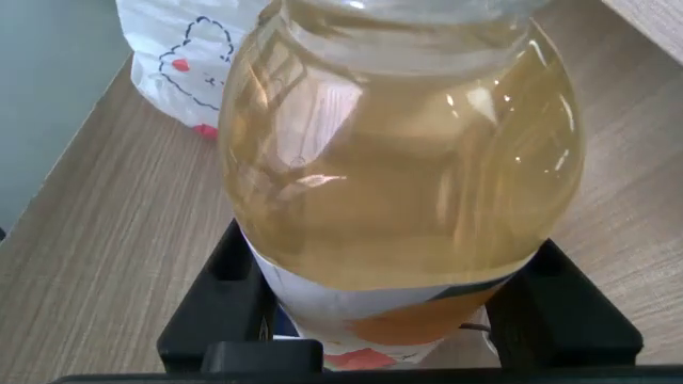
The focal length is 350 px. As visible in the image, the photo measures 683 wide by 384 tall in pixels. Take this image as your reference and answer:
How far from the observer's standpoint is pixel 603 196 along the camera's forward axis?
34.4 centimetres

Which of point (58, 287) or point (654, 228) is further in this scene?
point (654, 228)

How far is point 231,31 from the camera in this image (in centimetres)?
24.3

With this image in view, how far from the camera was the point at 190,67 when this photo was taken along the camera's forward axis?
0.257m

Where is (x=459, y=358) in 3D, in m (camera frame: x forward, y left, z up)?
(0.292, -0.100, -0.141)

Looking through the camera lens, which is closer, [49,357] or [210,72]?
[49,357]

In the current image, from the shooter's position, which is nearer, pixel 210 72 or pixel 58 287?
pixel 58 287

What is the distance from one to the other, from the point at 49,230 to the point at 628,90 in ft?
1.604

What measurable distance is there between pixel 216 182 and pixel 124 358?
0.143 metres

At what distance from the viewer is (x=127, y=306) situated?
207 millimetres

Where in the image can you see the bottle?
(401, 182)

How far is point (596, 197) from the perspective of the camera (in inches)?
13.78

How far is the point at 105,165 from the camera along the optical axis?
0.254 m

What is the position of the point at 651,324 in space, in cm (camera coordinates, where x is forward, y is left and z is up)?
(28.9, -25.8, -11.1)

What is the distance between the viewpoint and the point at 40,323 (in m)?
0.183

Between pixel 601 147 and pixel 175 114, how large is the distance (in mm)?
404

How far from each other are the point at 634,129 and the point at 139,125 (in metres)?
0.446

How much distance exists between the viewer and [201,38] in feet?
0.811
